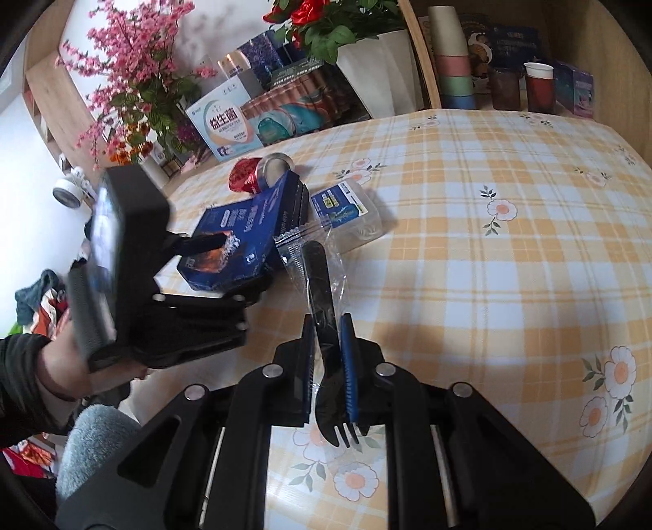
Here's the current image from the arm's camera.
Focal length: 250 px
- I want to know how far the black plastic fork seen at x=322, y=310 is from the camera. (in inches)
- 4.6 inches
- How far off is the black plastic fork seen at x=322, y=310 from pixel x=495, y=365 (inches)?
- 4.4 inches
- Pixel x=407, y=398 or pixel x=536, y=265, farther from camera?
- Pixel x=536, y=265
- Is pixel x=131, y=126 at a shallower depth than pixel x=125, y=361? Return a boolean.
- False
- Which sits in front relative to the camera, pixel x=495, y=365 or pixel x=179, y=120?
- Pixel x=495, y=365
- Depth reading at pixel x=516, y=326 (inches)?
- 4.9 inches
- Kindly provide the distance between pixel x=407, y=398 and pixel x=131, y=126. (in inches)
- 52.3 inches
